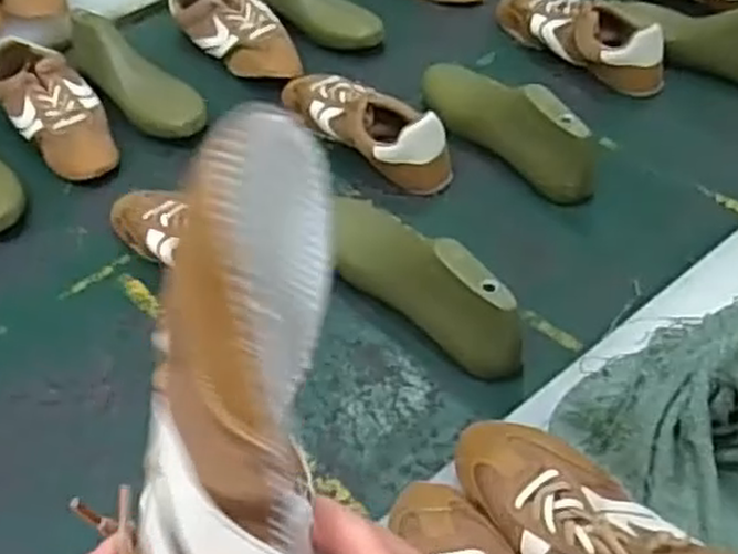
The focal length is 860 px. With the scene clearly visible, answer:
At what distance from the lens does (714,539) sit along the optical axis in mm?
595

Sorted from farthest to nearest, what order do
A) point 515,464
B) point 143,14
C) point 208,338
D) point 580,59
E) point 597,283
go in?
point 143,14
point 580,59
point 597,283
point 515,464
point 208,338

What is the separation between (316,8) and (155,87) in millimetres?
265

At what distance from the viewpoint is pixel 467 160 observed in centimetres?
98.8

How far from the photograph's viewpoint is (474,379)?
77.1 cm

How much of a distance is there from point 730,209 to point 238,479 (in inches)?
31.45

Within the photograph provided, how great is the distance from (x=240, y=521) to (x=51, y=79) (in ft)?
3.03

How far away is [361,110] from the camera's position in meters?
0.96

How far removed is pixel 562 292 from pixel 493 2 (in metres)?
0.58

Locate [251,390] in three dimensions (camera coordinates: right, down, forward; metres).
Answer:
(-0.033, 0.032, 0.241)

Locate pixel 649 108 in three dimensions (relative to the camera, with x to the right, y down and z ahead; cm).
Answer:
(34.0, -20.4, 106.2)

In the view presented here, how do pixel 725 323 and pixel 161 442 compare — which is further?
pixel 725 323

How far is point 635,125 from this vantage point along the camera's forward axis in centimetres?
104.0

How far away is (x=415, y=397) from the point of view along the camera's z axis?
76.4cm

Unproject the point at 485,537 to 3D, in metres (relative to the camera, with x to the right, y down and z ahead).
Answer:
(0.078, 0.174, 0.580)

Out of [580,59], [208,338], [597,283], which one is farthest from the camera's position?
[580,59]

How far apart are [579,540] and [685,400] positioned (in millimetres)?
129

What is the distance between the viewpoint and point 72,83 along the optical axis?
1025 millimetres

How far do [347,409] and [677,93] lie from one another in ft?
2.02

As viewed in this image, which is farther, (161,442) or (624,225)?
(624,225)

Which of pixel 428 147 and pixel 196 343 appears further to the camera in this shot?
pixel 428 147

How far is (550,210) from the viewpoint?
3.079 feet

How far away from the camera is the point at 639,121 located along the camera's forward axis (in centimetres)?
104.9
